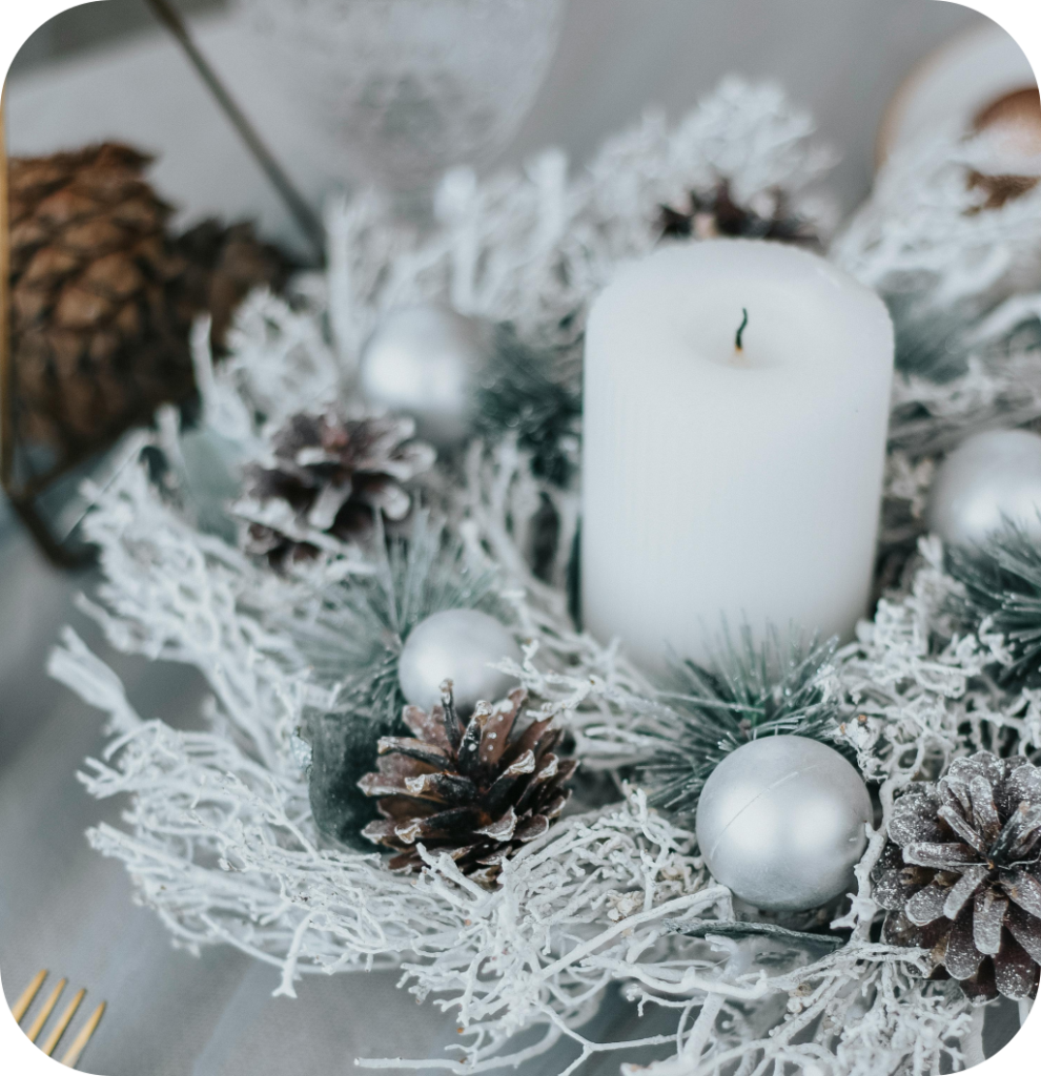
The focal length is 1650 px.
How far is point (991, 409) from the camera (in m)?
0.442
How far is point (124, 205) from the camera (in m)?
0.471
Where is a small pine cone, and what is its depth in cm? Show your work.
Location: (466, 786)
Edges: (363, 831), (572, 760)
Span in pixels = sqrt((572 - 363)^2 + (831 - 760)^2) = 221 px
Physical span ≈ 4.6 cm
Distance from the camera = focal length * physical span / span in pixels = 1650 * 4.6 / 221 = 34.3 cm
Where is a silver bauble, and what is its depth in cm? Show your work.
Location: (782, 822)
Edges: (780, 736), (787, 910)
Span in pixels = sqrt((787 - 780)^2 + (910 - 736)^2) = 174 px
Physical span ≈ 3.5 cm
Distance from the camera = focal length * physical span / span in pixels = 1650 * 3.5 / 174 = 33.2 cm
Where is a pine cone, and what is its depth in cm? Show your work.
Location: (92, 297)
Edges: (87, 148), (100, 439)
Span in pixels = sqrt((100 - 87)^2 + (439 - 148)^2) = 291 px
Physical span ≈ 8.3 cm
Distance from the camera = focal length * physical span / span in pixels = 1650 * 8.3 / 291 = 47.1 cm
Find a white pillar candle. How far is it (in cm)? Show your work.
Location: (731, 447)
Edges: (698, 660), (763, 243)
Span in pixels = sqrt((763 - 698)^2 + (660 - 243)^2) = 422 px
Physical span ≈ 9.5 cm
Distance from the camera = focal length * physical span / span in pixels = 1650 * 9.5 / 422 = 37.1 cm
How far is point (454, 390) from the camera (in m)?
0.437
